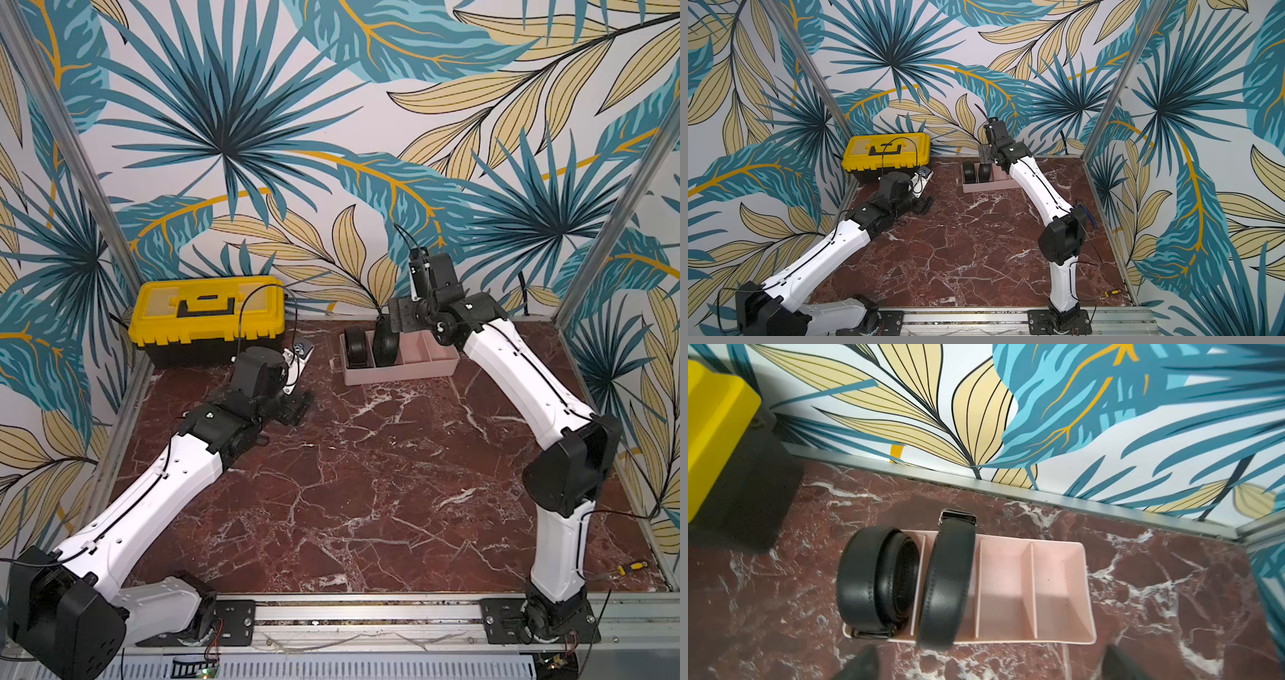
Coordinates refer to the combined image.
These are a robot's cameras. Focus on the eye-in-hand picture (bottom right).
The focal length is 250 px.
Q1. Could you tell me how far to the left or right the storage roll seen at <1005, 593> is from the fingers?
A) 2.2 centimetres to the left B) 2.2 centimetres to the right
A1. B)

